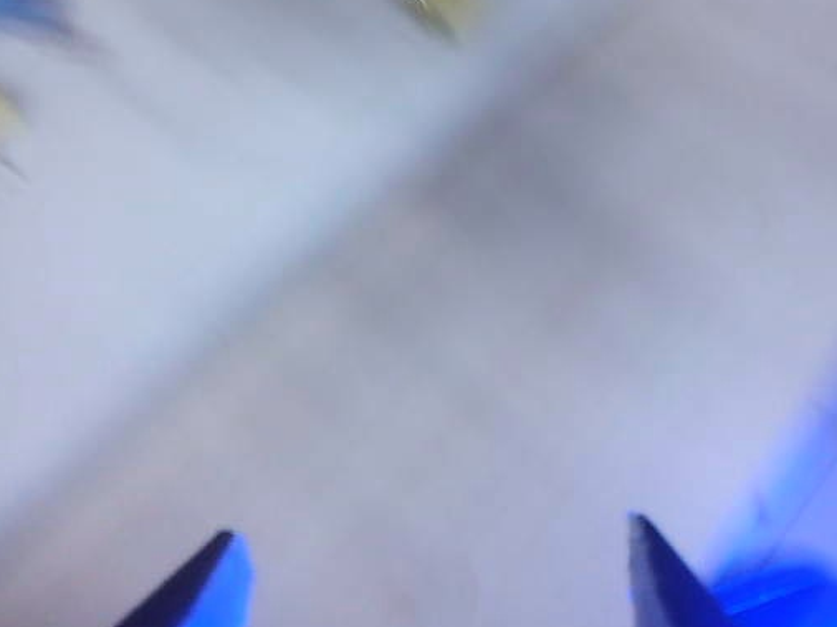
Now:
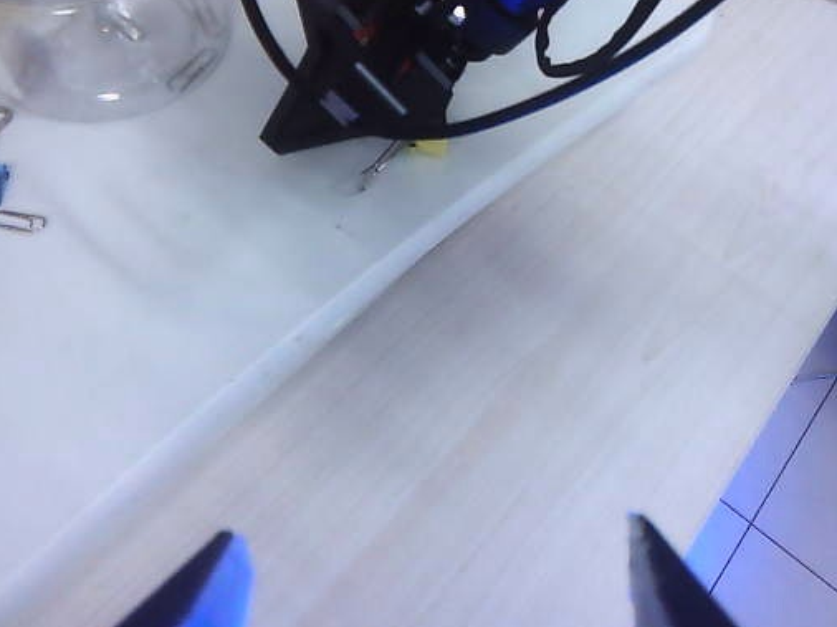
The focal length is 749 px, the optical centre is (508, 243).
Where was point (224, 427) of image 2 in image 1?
[294, 262]
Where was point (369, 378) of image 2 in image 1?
[445, 226]
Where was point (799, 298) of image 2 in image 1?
out of view
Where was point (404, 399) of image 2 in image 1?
[482, 248]
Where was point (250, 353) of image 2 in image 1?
[317, 183]
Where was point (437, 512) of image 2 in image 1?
[521, 360]
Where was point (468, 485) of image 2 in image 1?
[553, 334]
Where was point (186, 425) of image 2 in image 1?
[254, 256]
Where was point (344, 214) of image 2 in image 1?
[412, 40]
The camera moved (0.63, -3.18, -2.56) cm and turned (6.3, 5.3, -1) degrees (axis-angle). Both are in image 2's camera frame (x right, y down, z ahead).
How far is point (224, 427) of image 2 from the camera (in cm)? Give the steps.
Same point in image 1: (294, 262)
Lens distortion: small
Without the rotation = (294, 262) rotated by (-6.3, -5.3, 1) degrees = (213, 342)
Parallax in y = 342 - 427 = -85 px
Pixels from centre = 342 - 243 = 99 px
Depth = (focal length · move down - pixels from centre · move ahead) / parallax = (749 · (-3.18) - 99 · (-2.56)) / (-85) = (-2381.82 - (-253.44)) / (-85) = -2128.38 / (-85) = 25.0 cm
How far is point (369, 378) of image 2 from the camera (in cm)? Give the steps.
Same point in image 1: (445, 226)
Lens distortion: small
Without the rotation = (445, 226) rotated by (-6.3, -5.3, 1) degrees = (374, 307)
Parallax in y = 307 - 378 = -71 px
Pixels from centre = 307 - 243 = 64 px
Depth = (focal length · move down - pixels from centre · move ahead) / parallax = (749 · (-3.18) - 64 · (-2.56)) / (-71) = (-2381.82 - (-163.84)) / (-71) = -2217.98 / (-71) = 31.2 cm
